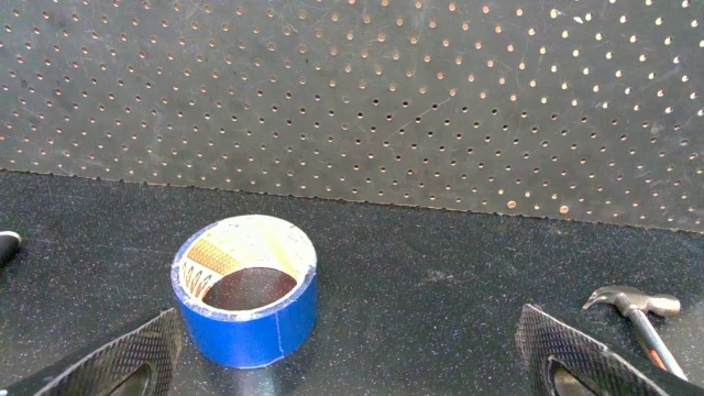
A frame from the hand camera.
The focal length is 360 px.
How far to the left or right of where the gripper is pointing is the blue tape roll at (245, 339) (cm)? Return JSON. Count left as positive.
Answer: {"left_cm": 6.7}
How far does the TCP still need to travel forward to reach the level of the pegboard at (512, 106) (cm)? Return JSON.
Answer: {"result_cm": 23.9}
How much does the wrist need to advance for the fingertips to be even with the blue tape roll (cm)? Return JSON.
Answer: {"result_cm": 5.9}
Which way to the pegboard from the tool tip, left or right? Return JSON.
Answer: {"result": "right"}
How far are the fingers' ends from the hammer at (634, 303) (cm)? Return JSON.
Answer: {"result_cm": 26.3}
